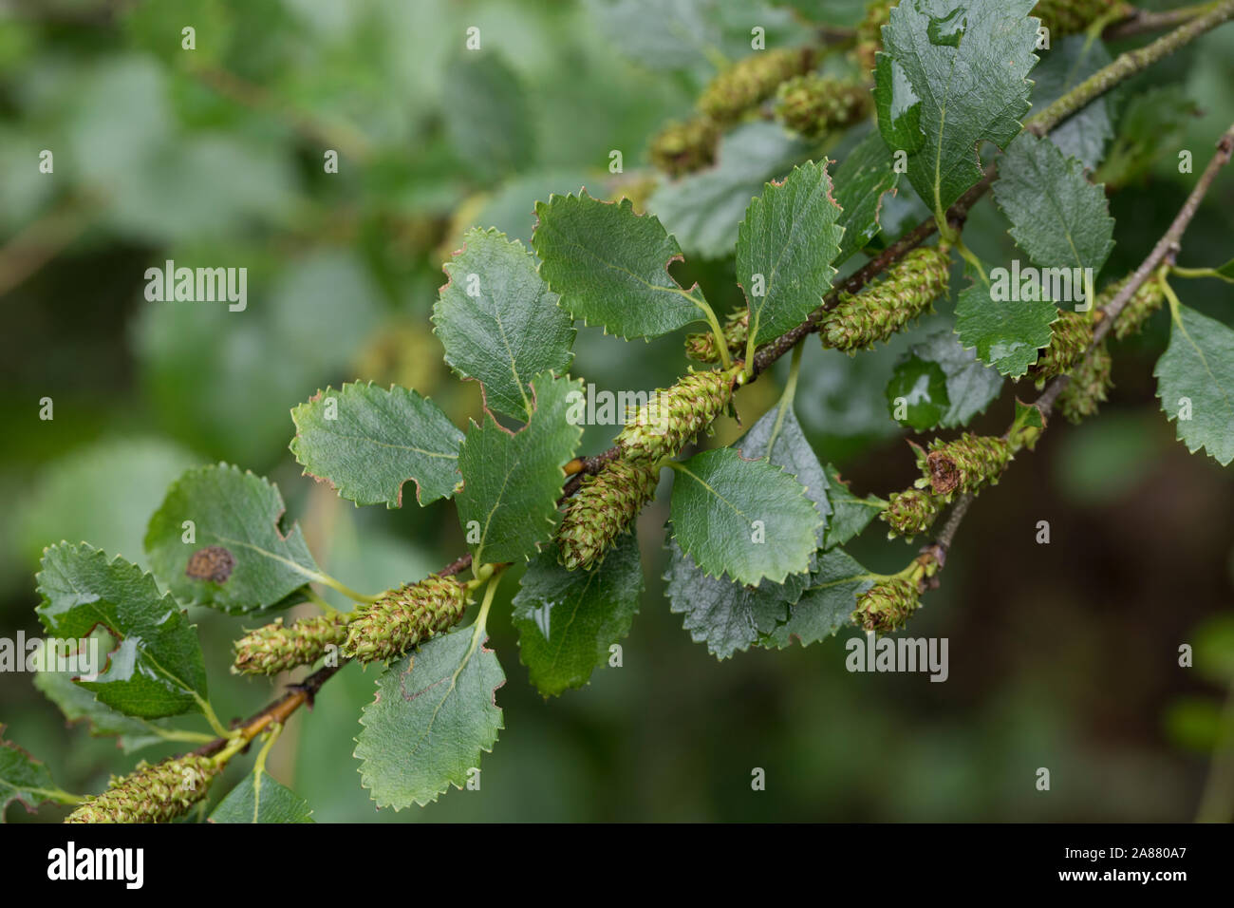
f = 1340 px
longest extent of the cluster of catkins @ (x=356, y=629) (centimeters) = 3
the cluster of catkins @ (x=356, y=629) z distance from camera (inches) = 7
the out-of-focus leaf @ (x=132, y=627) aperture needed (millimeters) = 18
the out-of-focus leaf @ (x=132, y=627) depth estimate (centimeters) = 19
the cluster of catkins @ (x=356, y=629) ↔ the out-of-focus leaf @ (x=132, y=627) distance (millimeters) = 41
